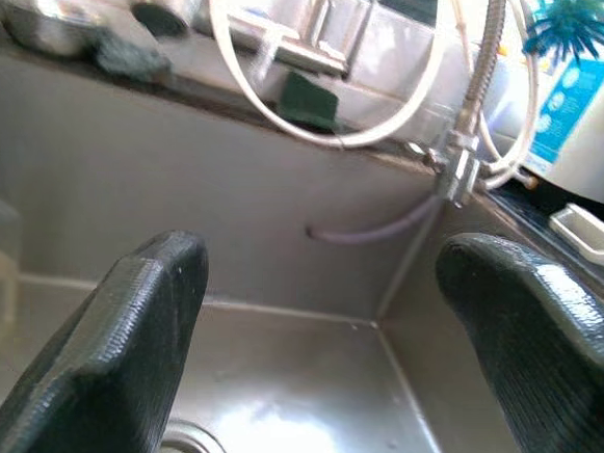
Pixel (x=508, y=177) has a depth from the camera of 35.1 cm.
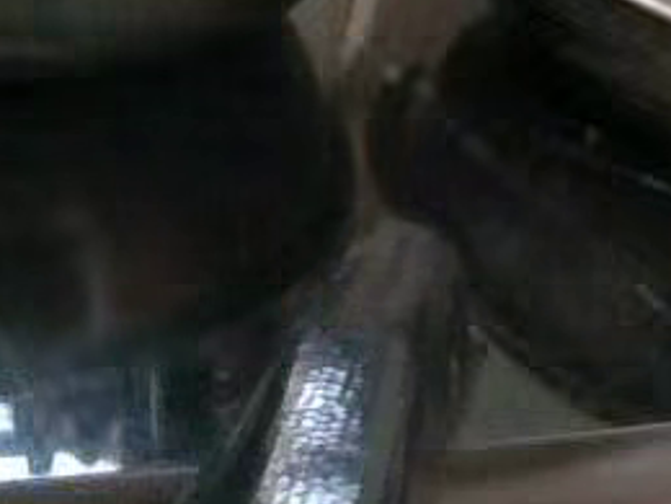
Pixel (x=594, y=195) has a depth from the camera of 16.7 cm.
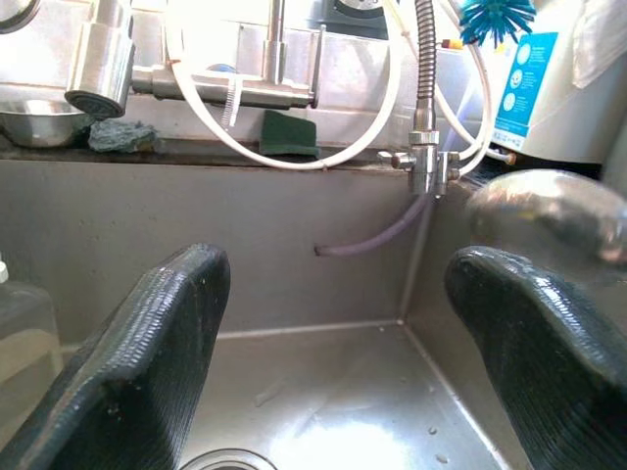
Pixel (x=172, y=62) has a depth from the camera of 33.8 cm.
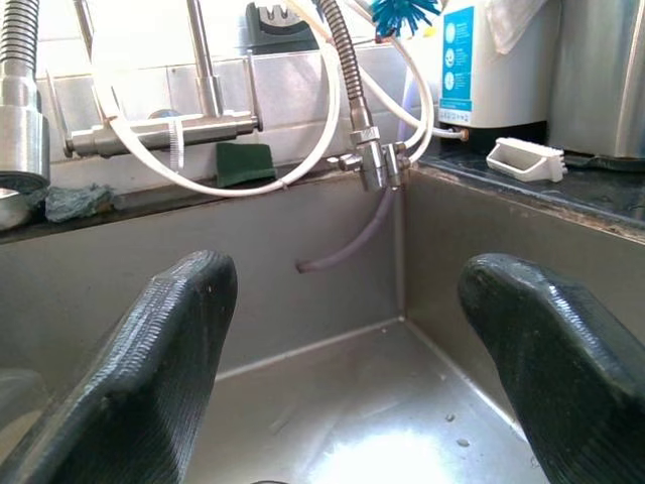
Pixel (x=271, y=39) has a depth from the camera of 46.5 cm.
